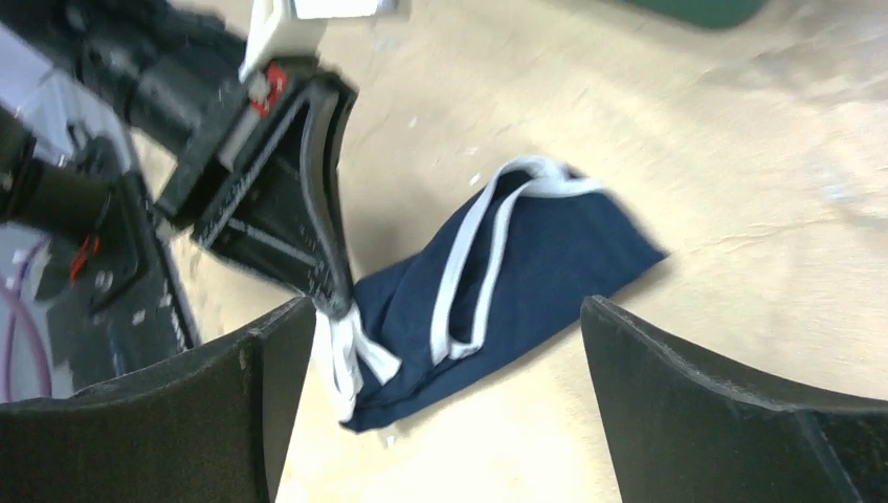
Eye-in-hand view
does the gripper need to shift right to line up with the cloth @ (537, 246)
yes
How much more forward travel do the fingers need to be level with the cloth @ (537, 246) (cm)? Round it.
approx. 8 cm
